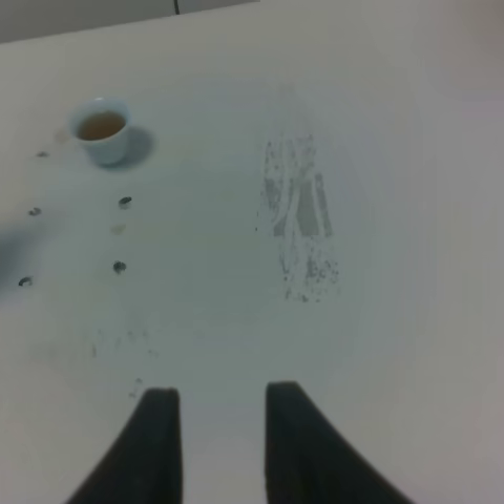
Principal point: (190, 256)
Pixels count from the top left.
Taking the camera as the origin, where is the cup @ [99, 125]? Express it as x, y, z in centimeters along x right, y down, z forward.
(-7.8, -11.1, 53.7)
